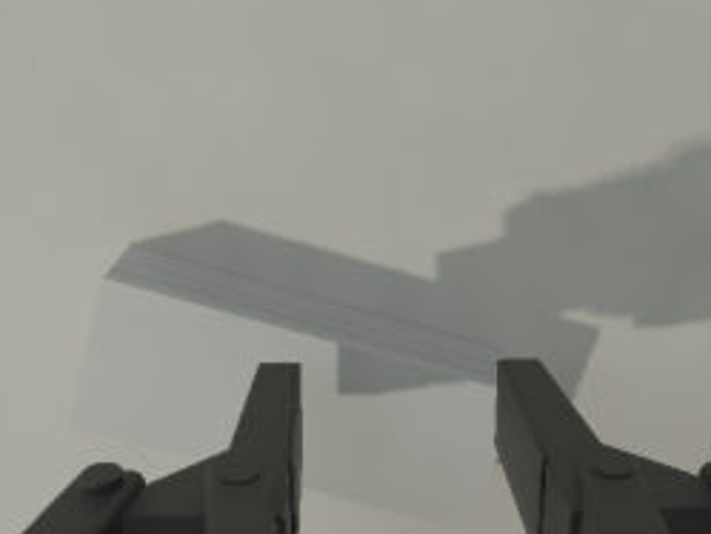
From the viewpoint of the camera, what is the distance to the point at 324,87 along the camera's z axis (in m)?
0.15

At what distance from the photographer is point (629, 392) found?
0.570 ft

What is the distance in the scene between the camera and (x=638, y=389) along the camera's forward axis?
17.3 centimetres

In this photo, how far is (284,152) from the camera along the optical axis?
159 millimetres

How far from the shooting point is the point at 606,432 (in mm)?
176
